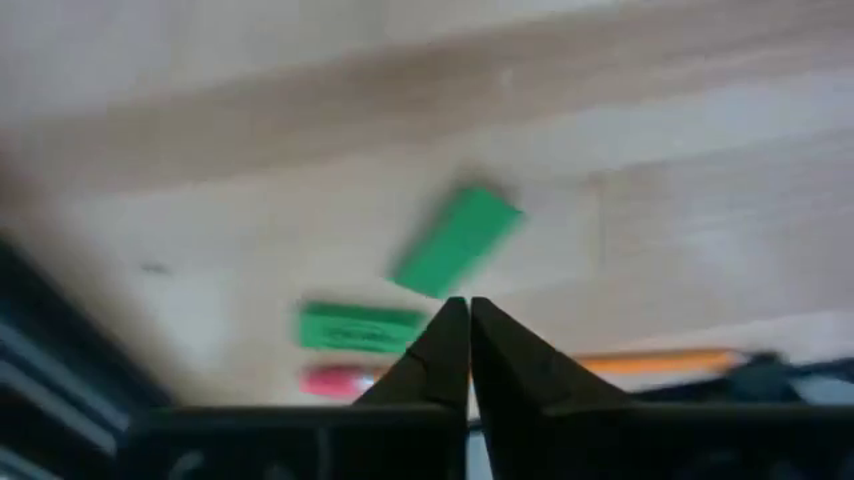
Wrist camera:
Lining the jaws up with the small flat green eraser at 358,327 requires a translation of 0.039 m left and 0.034 m down.
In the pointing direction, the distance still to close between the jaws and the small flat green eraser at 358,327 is 0.053 m.
